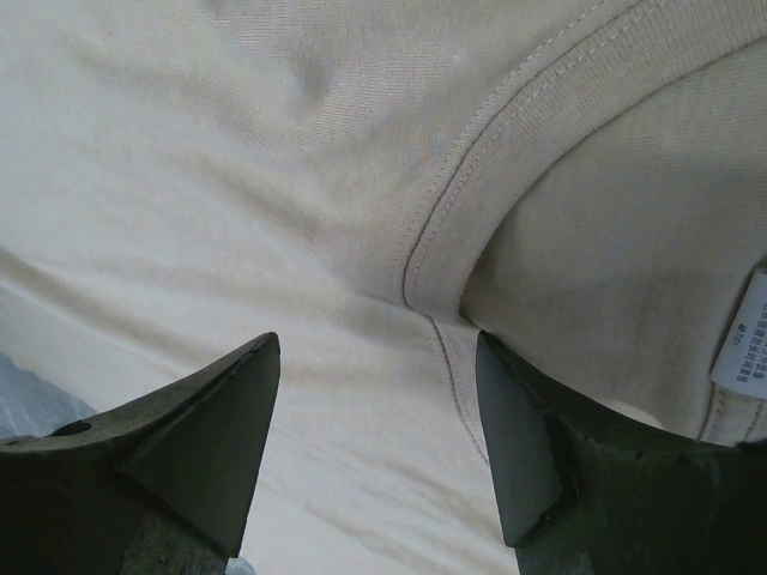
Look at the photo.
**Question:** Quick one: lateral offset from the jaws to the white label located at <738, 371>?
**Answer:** right by 9.0 cm

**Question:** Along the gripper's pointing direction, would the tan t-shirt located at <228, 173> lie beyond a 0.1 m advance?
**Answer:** no

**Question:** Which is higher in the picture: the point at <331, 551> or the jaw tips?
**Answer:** the jaw tips

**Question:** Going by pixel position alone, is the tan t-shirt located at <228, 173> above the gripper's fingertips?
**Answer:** yes

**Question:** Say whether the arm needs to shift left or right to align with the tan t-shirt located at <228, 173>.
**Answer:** left

